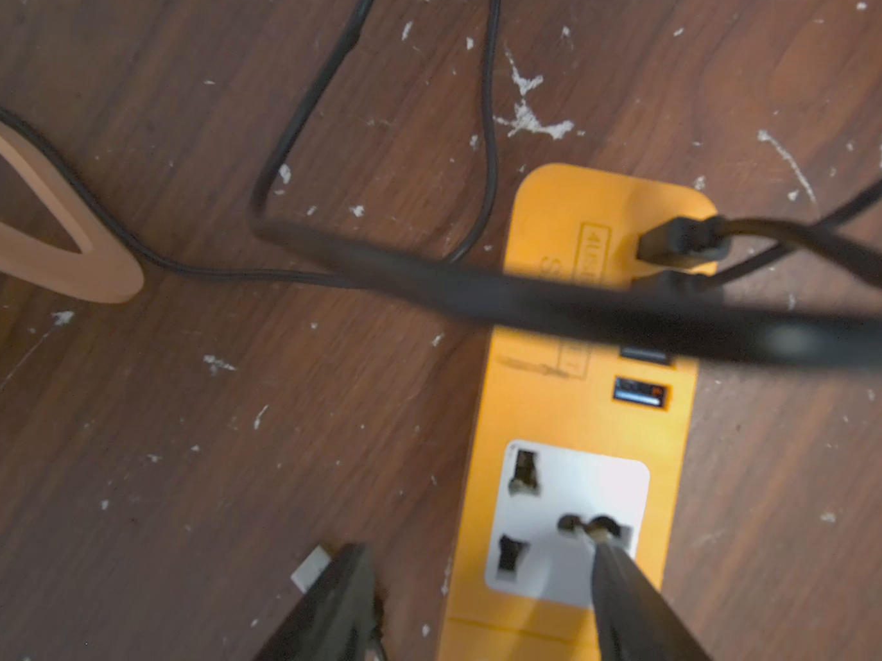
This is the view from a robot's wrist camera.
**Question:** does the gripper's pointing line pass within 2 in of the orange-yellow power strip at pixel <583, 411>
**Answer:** yep

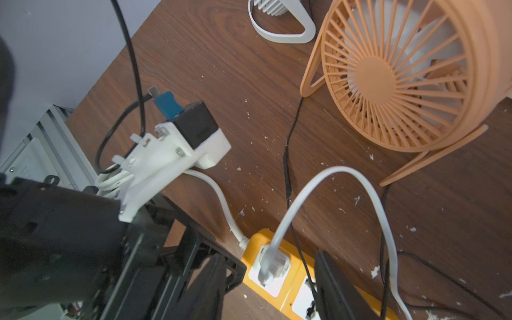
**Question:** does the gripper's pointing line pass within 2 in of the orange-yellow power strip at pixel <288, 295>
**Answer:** nope

